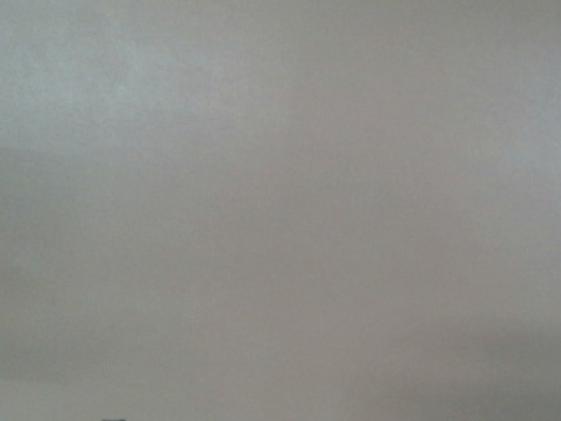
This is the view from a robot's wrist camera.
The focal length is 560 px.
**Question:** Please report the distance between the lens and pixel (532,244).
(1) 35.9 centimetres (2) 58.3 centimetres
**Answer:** 2

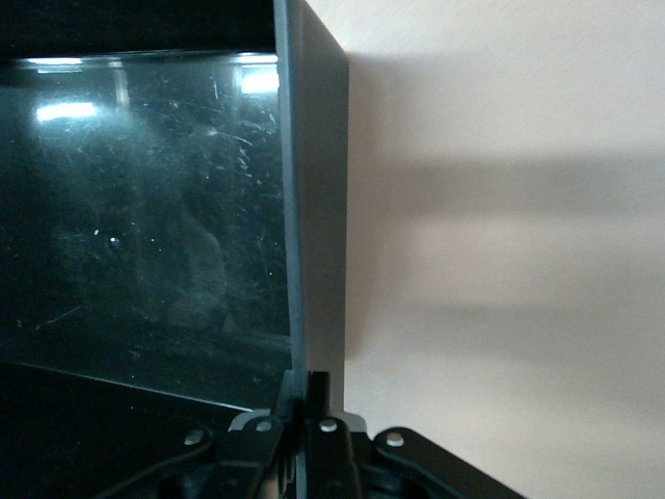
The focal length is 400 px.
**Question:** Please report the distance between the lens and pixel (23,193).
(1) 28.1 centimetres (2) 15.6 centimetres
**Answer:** 1

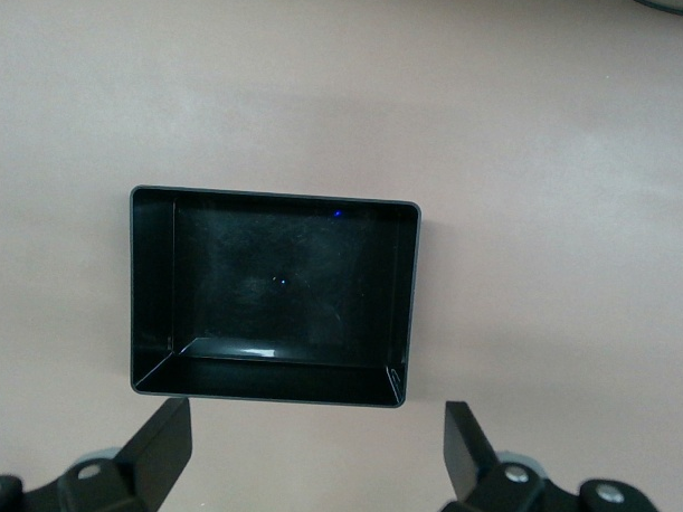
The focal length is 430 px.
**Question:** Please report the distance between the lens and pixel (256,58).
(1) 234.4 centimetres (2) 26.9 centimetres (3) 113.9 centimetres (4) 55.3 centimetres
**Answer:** 4

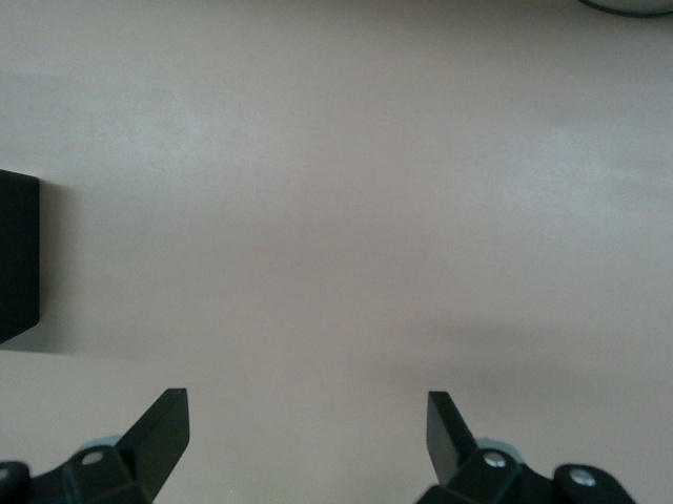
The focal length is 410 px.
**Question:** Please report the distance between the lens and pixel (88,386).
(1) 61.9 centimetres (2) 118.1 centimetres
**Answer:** 1

